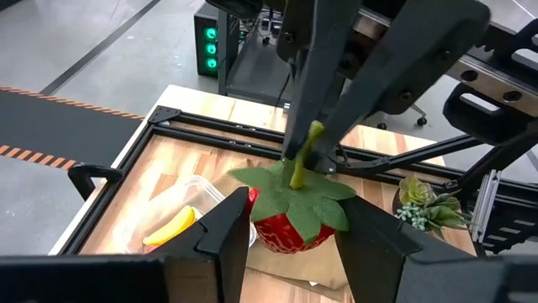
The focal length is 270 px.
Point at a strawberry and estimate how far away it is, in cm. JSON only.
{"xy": [290, 220], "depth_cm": 9.2}
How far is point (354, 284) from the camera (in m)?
0.08
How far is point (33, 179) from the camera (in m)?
1.44
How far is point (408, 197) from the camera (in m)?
0.52
